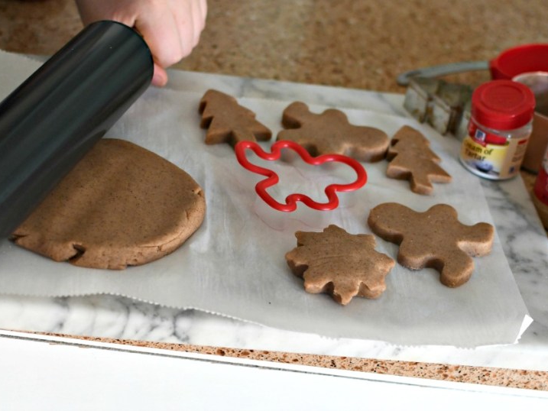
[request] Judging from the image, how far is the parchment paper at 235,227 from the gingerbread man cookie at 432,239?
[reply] ~0.123 m
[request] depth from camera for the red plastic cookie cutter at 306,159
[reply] ~0.803 m
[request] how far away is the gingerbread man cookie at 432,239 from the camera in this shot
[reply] ~0.752 m
